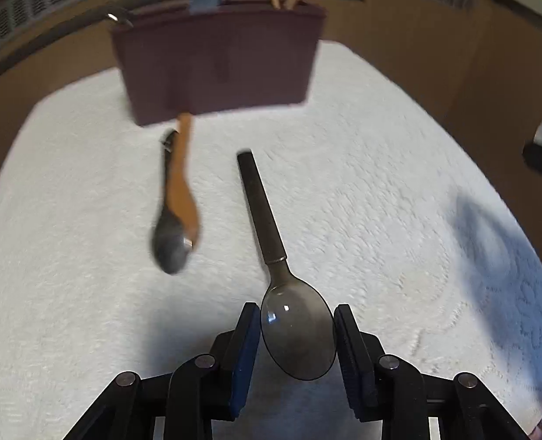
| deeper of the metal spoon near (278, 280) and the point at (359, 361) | metal spoon near (278, 280) |
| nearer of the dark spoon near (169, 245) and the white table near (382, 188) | dark spoon |
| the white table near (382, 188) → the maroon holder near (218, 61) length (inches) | 7.0 |
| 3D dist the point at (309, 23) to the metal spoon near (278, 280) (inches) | 8.3 |
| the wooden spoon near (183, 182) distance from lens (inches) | 7.4 |
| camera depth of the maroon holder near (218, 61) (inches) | 8.0 |
